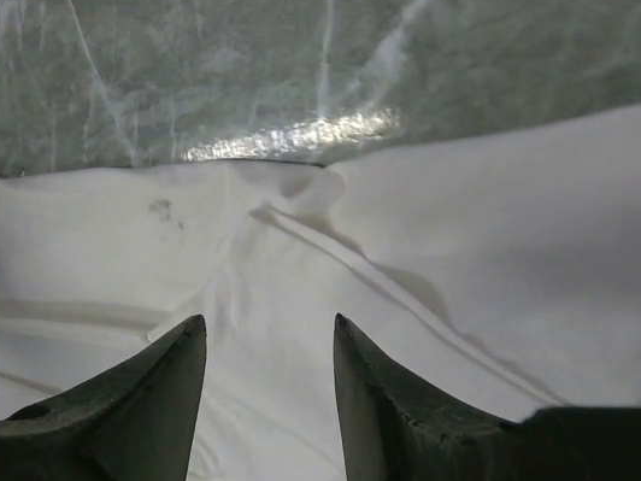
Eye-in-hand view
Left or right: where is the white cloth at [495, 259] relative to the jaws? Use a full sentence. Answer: With respect to the fingers, the white cloth at [495, 259] is located on the right.
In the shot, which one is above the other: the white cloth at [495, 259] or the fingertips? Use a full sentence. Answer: In the shot, the white cloth at [495, 259] is above the fingertips.
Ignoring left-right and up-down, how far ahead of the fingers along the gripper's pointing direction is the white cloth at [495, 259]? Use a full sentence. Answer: The forward distance from the fingertips along the tool axis to the white cloth at [495, 259] is 4.5 cm.
